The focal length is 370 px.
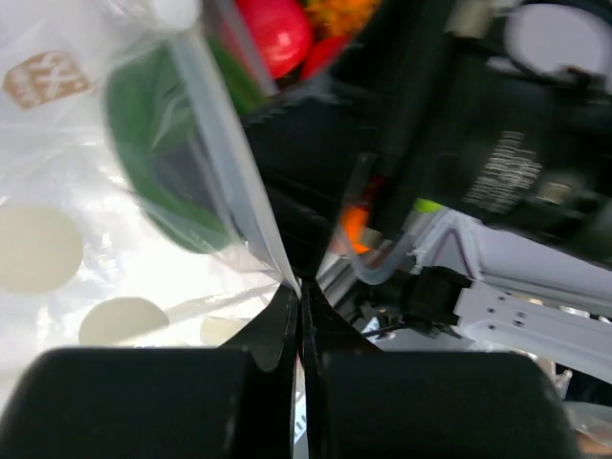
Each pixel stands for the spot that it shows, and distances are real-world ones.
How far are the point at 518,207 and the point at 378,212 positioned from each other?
0.051 meters

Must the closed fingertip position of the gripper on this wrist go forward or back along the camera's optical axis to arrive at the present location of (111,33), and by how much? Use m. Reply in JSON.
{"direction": "forward", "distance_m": 0.093}

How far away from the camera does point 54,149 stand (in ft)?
0.831

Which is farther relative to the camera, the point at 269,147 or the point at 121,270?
the point at 121,270

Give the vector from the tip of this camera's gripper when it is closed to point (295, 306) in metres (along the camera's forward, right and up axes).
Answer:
(-0.044, -0.002, -0.001)

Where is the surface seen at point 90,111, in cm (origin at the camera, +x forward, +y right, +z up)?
(25.4, -14.9, 8.4)

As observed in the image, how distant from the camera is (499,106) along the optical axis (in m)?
0.128

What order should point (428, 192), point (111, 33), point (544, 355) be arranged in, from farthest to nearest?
1. point (544, 355)
2. point (111, 33)
3. point (428, 192)

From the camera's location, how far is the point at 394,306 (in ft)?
1.719

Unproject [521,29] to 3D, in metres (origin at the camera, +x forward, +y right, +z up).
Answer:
(0.500, 0.291, 0.277)

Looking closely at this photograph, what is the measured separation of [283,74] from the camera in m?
0.344

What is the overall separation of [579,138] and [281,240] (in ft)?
0.366

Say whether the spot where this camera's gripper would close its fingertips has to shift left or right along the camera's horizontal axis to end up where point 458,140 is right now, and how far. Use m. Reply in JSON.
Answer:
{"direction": "right", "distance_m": 0.054}

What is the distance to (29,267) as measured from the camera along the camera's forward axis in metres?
0.260

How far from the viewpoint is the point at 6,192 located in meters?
0.243

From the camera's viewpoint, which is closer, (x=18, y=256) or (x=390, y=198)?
(x=390, y=198)

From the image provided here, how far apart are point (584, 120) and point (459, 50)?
2.26 inches

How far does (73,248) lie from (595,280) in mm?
813

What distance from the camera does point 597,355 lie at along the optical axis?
0.354 metres

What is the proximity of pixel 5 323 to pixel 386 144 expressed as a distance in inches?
11.50

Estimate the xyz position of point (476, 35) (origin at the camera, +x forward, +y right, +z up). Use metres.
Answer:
(0.108, 0.049, 0.058)

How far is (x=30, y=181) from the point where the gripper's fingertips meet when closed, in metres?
0.218

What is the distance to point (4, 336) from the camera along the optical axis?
26.0 cm

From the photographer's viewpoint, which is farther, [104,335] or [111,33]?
[104,335]

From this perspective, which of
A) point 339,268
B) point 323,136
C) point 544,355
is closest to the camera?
point 323,136

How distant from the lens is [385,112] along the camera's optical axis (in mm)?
109

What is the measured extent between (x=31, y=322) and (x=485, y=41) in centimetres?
32.1
